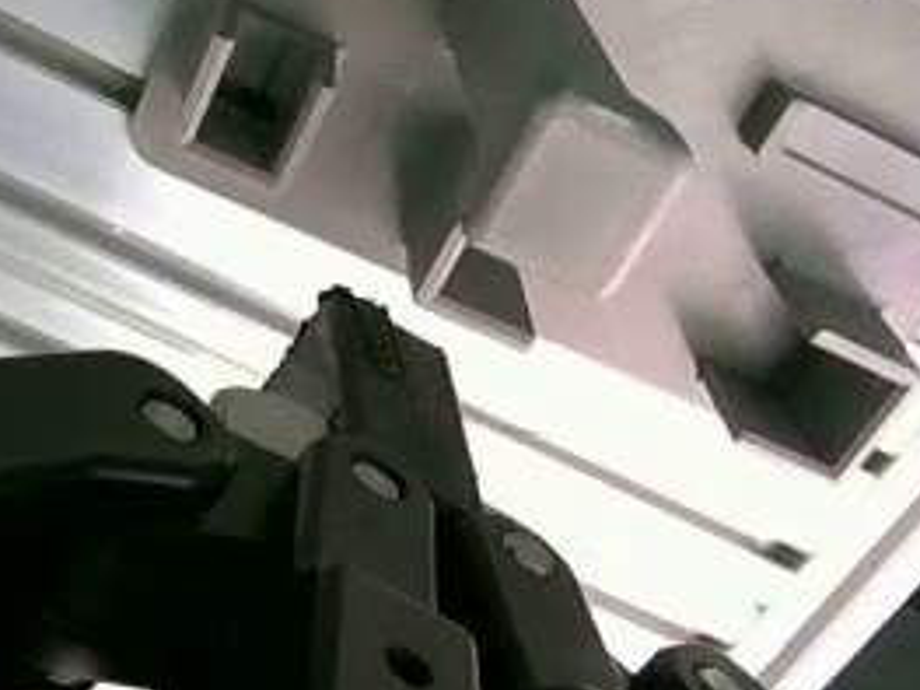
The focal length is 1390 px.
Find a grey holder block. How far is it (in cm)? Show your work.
Position in the image: (820, 401)
Edge pixels: (755, 443), (862, 304)
Span in pixels = sqrt((862 - 755)^2 + (443 - 304)^2) = 175 px
Real span: about 4.5 cm
Depth = focal length * real span / span in pixels = 1390 * 4.5 / 175 = 35.7 cm
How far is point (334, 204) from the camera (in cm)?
36.7
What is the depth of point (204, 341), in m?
0.40
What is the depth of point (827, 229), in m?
0.36
